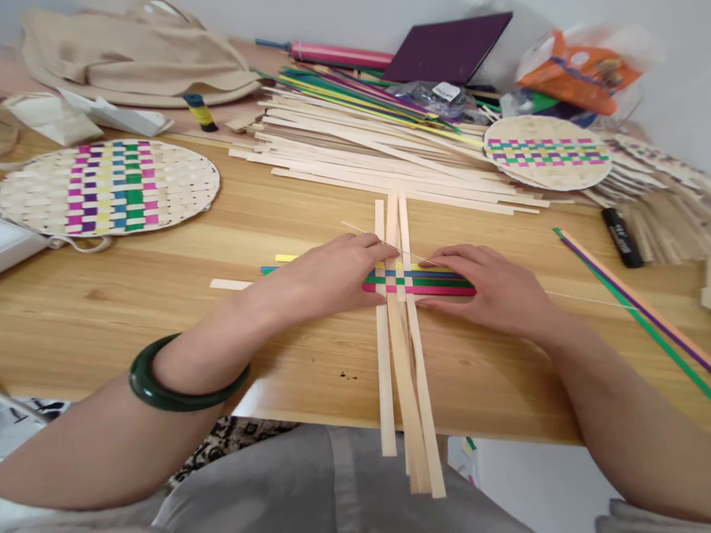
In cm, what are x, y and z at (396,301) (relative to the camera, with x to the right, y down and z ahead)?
(4.4, 4.9, 24.4)

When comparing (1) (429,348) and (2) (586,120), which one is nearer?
(1) (429,348)

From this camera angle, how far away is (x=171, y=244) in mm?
258

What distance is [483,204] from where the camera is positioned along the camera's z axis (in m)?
0.327

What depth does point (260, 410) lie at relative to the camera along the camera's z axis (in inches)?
8.05

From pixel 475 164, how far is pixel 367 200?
180 millimetres

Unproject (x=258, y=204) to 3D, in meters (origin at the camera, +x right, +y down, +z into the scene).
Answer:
(-0.116, -0.099, 0.290)

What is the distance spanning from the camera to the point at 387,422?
0.192m

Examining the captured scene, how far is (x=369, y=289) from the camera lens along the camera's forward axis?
250 mm

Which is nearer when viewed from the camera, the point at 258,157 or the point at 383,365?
the point at 383,365

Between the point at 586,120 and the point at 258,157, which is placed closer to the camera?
the point at 258,157

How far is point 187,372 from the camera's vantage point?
5.39 inches

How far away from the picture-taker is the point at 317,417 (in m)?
0.199

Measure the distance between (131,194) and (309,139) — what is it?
231mm

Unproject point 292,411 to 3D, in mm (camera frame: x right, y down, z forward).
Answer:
(-53, 164, 201)

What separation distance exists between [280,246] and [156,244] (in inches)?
4.96

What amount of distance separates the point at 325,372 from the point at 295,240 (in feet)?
0.594

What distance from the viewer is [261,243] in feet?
0.863

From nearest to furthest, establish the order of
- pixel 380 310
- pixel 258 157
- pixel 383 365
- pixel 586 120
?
pixel 383 365
pixel 380 310
pixel 258 157
pixel 586 120

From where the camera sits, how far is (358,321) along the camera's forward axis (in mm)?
234

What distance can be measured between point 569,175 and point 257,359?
1.602 feet

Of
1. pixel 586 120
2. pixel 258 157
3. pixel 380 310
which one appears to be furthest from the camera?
pixel 586 120

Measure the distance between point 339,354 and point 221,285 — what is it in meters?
0.137
